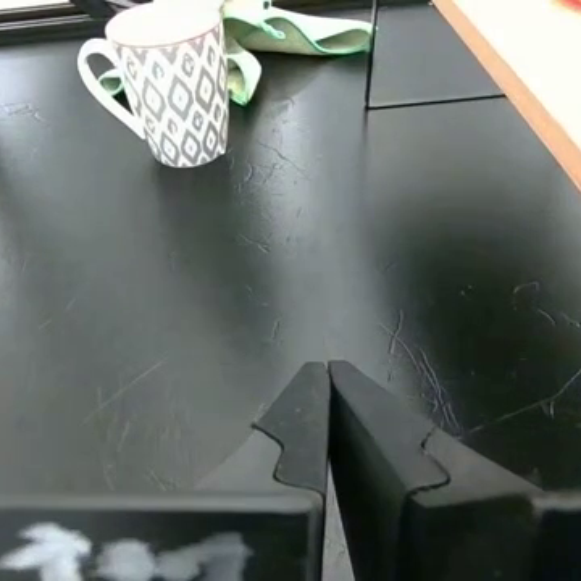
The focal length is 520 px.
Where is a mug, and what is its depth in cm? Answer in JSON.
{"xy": [162, 42], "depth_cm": 35.1}
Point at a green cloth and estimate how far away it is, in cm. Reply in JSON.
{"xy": [265, 29], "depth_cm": 51.8}
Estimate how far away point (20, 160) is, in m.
0.455
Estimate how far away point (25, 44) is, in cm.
63.3
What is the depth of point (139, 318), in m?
0.323
